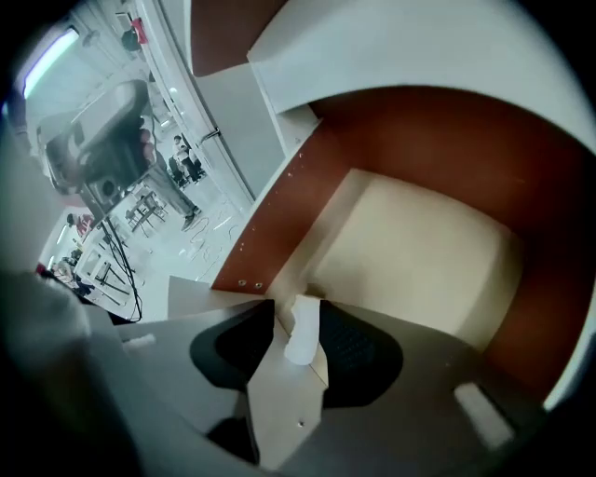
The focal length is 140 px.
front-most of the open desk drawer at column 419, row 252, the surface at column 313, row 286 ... the open desk drawer at column 419, row 252
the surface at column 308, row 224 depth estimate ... 9in
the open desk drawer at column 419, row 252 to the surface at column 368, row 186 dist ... 5in
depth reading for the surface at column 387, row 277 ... 6in
